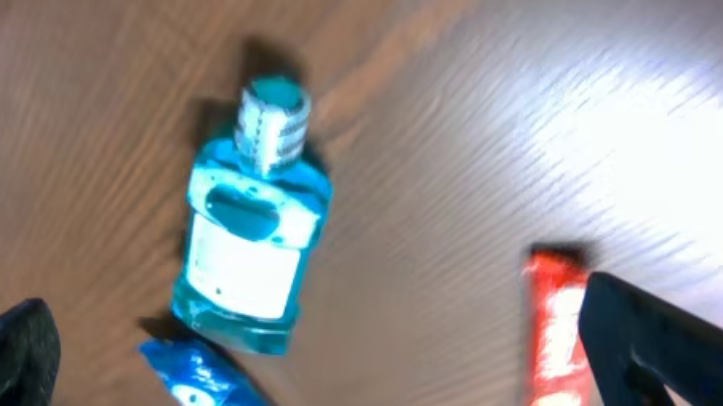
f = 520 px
Q: Give the end-effector-frame move to the red snack bar at <552, 338>, all three parts. Measure in inches. Number only. Positive means right and down and forward.
A: [5.1, 5.2, 5.1]
Q: How far am I from the blue mouthwash bottle at <248, 232>, measured at the fingertips? Measure in inches. Number only.
A: 6.6
